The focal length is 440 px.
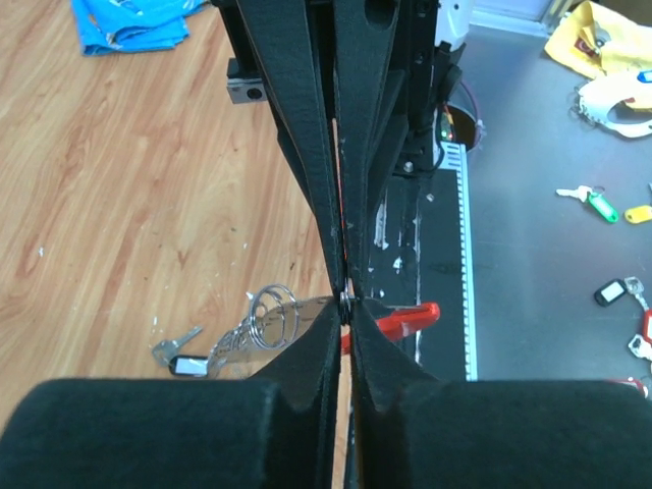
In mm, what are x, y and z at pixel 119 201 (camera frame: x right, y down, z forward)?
(-243, -51, 528)

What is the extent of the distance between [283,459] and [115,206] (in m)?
0.544

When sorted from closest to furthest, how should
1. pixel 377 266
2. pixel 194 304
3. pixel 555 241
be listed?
pixel 194 304 < pixel 377 266 < pixel 555 241

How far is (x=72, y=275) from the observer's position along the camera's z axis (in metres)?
0.480

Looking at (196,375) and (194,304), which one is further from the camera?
(194,304)

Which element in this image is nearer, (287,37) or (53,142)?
(287,37)

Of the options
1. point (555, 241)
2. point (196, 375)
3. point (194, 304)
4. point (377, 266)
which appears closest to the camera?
point (196, 375)

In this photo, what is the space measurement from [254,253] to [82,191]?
21.9cm

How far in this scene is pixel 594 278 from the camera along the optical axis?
0.531 metres

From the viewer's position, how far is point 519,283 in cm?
51.9

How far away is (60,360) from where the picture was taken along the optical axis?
17.26 inches

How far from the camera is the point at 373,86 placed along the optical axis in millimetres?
118

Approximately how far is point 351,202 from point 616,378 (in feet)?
1.632

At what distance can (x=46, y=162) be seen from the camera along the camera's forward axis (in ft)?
1.787

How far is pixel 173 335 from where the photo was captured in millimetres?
459

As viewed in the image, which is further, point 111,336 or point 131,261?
point 131,261

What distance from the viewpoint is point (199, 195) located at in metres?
0.540

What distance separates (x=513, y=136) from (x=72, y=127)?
602 mm

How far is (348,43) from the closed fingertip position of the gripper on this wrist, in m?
0.080

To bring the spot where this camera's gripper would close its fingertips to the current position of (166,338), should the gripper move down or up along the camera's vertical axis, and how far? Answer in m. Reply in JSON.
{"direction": "down", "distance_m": 0.077}

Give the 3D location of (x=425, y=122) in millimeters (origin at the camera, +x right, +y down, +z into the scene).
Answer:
(135, -164, 590)

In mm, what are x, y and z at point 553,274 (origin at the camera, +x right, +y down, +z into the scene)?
(281, 37, 528)

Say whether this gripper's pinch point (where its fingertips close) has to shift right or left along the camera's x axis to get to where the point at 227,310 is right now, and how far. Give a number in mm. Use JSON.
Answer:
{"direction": "left", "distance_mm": 111}

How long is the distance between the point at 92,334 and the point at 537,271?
1.660ft

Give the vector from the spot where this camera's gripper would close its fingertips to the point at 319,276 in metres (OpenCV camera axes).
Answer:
(-0.013, 0.017, 0.354)

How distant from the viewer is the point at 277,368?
0.085 meters

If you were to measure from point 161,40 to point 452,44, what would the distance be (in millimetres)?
426
